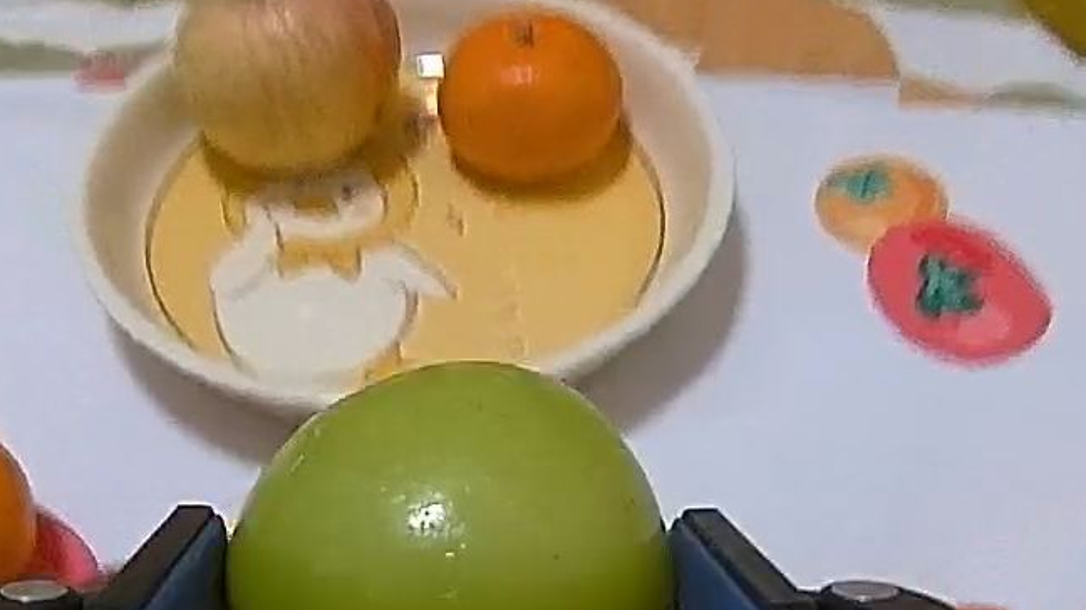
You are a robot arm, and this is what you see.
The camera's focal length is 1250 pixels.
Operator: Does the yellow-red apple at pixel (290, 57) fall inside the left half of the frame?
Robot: Yes.
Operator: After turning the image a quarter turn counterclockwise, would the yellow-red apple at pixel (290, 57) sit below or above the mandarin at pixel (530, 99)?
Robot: Below.
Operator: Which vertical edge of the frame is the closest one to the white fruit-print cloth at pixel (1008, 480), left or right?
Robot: Right.
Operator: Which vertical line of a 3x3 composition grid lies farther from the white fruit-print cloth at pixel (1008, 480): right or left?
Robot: Left.
